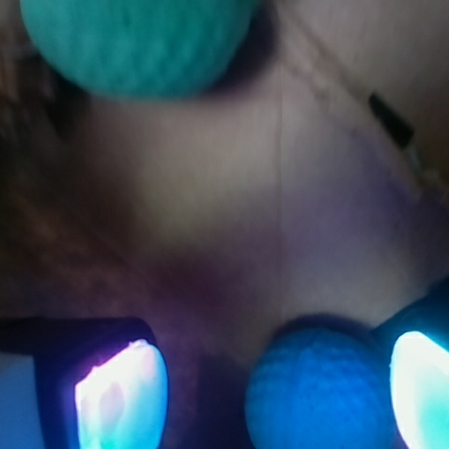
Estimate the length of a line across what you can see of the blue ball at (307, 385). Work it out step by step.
Real size ≈ 3.8 cm
Edge pixels: (247, 385), (389, 385)
Apparent size = 389 − 247 = 142 px
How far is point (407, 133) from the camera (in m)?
0.069
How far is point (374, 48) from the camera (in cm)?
6.3
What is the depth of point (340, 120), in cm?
7.1
